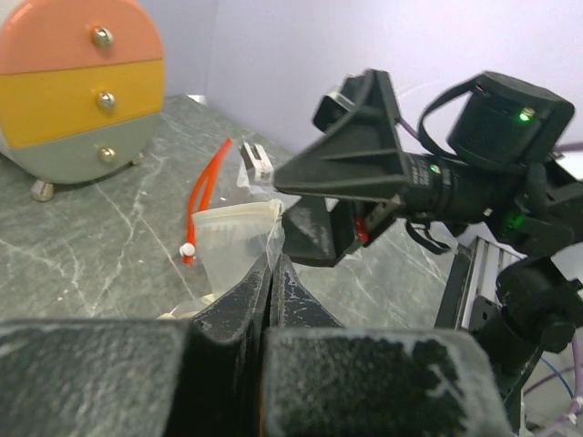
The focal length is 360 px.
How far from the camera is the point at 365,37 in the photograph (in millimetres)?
650

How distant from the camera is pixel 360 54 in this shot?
2.183 feet

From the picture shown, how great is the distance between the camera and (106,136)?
18.73 inches

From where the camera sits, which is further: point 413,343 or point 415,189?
point 415,189

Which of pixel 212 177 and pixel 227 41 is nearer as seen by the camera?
pixel 212 177

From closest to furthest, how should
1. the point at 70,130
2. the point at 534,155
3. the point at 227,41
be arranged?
the point at 534,155
the point at 70,130
the point at 227,41

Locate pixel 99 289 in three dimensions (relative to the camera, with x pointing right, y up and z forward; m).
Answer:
(-0.208, -0.074, 0.387)

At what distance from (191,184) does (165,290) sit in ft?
0.735

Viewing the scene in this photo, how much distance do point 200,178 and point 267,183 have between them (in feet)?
0.503

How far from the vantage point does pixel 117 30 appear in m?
0.417

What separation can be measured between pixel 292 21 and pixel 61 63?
46.9 cm

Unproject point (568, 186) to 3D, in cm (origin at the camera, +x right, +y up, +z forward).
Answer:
(22.7, 2.8, 28.8)

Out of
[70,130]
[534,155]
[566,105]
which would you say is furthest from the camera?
[70,130]

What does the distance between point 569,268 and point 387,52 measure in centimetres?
46.2

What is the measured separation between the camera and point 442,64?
60.5cm

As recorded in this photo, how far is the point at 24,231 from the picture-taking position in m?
0.418

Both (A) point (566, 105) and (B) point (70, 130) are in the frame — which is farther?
(B) point (70, 130)

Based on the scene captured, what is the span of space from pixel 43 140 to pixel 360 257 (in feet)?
1.464

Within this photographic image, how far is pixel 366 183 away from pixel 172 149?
52.1 cm

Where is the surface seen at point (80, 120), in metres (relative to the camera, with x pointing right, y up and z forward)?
(-0.257, 0.123, 0.433)

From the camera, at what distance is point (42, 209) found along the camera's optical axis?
45.2 centimetres

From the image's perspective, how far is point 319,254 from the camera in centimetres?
30.2

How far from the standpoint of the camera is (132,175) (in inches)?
22.00
